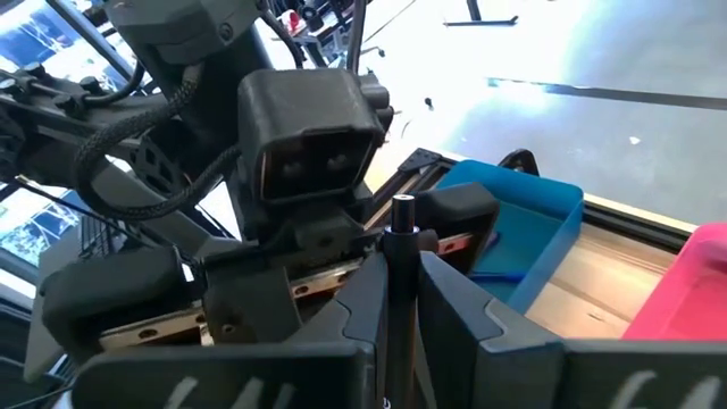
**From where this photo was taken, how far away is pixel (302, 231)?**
5.9in

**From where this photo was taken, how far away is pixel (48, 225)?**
105.1in

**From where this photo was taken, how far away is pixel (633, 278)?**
15.4in

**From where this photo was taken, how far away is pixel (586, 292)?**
16.0in

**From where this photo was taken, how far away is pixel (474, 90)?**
98.0in

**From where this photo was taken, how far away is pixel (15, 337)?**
80.3in

